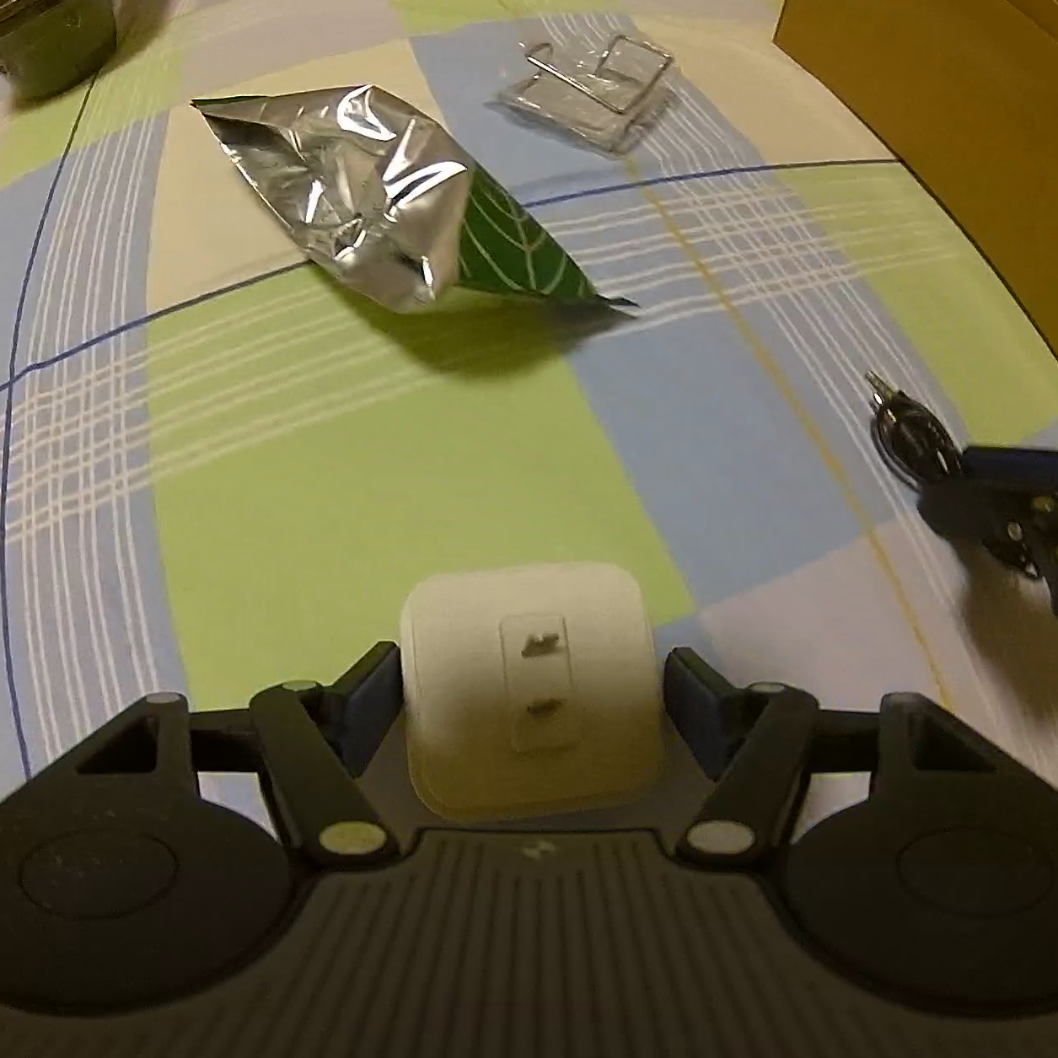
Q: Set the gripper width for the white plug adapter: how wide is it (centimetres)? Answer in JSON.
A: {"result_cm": 5.8}
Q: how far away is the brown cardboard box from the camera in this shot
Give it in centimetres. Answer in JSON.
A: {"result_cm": 21.1}
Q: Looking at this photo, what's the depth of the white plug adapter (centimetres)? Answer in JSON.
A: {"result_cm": 13.3}
